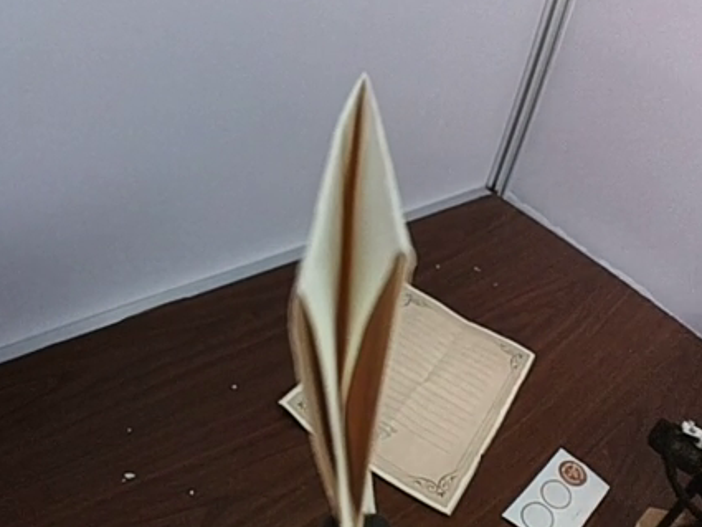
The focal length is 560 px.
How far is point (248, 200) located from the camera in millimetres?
630

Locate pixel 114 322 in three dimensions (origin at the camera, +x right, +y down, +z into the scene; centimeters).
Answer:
(-24.9, 6.4, 55.1)

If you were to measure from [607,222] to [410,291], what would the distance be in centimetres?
41.7

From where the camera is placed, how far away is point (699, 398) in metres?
0.618

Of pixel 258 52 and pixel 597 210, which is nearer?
pixel 258 52

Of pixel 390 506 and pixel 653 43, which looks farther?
pixel 653 43

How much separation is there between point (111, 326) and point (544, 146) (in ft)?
2.461

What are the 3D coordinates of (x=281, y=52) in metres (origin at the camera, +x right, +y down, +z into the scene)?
(-0.072, -0.217, 0.543)

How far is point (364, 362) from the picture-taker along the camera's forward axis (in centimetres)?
8.4

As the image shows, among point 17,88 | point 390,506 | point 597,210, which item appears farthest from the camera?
point 597,210

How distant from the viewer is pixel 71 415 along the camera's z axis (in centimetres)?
45.2

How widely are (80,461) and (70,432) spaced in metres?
0.033

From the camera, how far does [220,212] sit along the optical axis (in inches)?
24.03

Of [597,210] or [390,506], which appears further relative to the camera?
[597,210]

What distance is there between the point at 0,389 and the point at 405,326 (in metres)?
0.439

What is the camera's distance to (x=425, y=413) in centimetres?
53.6

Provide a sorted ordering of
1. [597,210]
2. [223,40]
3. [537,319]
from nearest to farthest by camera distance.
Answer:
[223,40]
[537,319]
[597,210]

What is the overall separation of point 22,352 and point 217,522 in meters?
0.268

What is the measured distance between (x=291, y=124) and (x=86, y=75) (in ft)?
0.811

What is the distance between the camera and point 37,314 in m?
0.508

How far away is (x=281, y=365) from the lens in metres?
0.555

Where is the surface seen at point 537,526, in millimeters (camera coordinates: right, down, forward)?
(169, 238, 448)

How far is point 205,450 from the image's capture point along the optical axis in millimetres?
458
